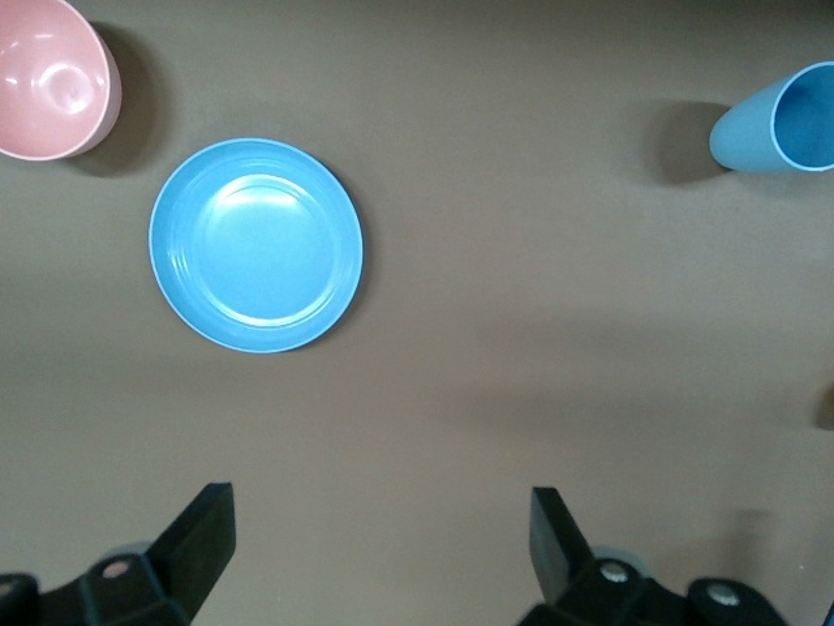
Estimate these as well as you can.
Suppose a fan blew on the blue cup from the side that faces the centre of the picture. Which way would it get pushed, left or right?
Answer: right
For 'the gripper does not have the blue cup on its ___ side' to be accurate in the camera view, which word goes in the blank, right or left?
Answer: left
